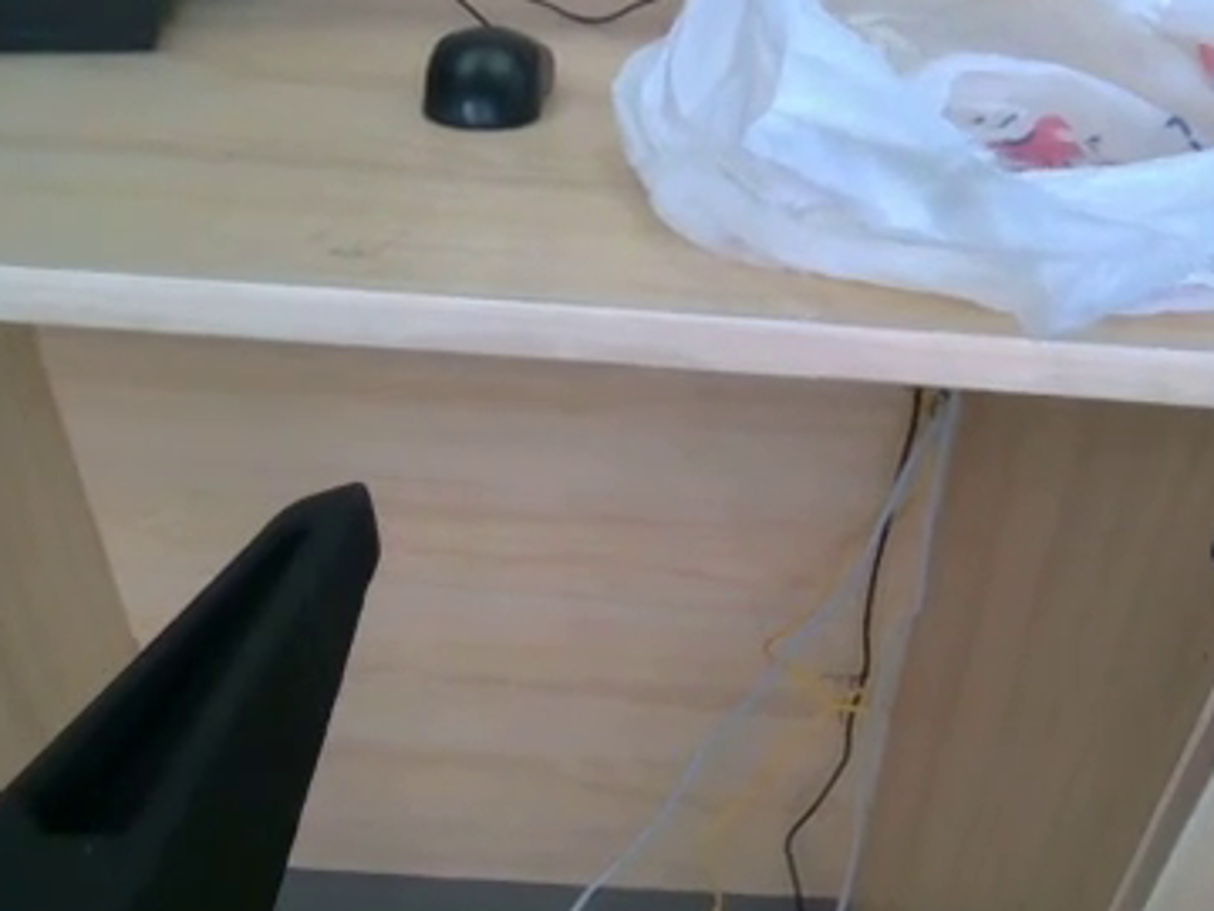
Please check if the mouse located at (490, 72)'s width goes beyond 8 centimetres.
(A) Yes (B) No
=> B
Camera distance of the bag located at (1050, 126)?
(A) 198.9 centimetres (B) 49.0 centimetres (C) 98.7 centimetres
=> B
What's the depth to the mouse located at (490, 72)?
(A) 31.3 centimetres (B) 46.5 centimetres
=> B
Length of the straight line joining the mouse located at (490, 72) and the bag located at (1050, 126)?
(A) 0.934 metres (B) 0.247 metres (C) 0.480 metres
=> B
